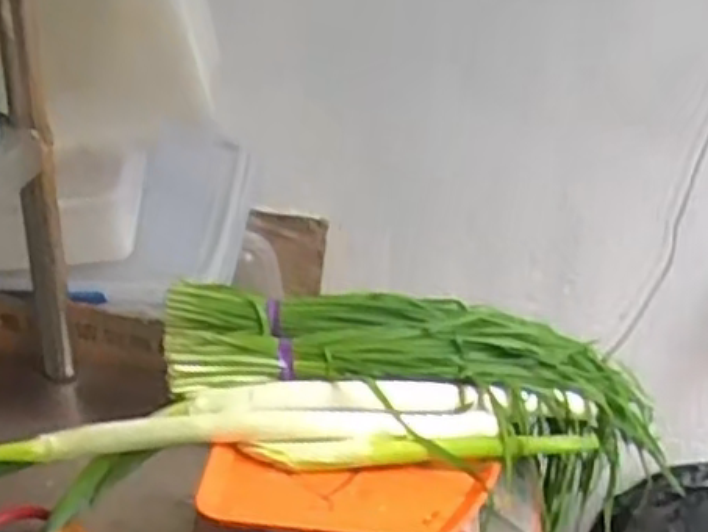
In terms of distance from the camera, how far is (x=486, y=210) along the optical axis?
3.935 ft

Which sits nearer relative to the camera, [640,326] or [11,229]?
[11,229]

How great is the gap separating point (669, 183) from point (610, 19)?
10.77 inches

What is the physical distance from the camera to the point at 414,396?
76.7 cm

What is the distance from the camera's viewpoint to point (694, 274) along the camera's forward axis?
4.045ft

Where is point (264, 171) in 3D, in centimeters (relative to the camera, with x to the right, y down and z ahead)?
(-11.0, -11.5, 116.2)

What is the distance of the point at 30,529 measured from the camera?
31.51 inches

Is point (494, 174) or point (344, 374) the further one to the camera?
point (494, 174)

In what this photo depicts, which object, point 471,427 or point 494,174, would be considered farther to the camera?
point 494,174

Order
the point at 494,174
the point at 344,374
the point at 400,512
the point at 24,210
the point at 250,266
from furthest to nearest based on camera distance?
the point at 250,266, the point at 494,174, the point at 24,210, the point at 344,374, the point at 400,512

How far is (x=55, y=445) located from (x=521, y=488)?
41.4 cm

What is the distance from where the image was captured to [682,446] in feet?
4.428

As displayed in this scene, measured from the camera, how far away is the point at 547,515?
84.0cm

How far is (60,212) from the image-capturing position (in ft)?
3.009

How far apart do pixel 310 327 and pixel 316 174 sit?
1.185ft

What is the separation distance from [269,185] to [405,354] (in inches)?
17.59

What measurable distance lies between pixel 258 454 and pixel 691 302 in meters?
0.733

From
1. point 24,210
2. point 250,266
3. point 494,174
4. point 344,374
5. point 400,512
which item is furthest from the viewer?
point 250,266

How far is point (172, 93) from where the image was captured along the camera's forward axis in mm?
1061

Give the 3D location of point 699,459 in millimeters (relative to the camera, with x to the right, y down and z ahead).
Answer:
(502, 281, 1365)

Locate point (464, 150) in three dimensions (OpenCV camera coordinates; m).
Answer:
(0.129, -0.133, 1.115)

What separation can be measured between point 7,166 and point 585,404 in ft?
1.800

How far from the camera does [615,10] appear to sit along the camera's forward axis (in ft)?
3.270
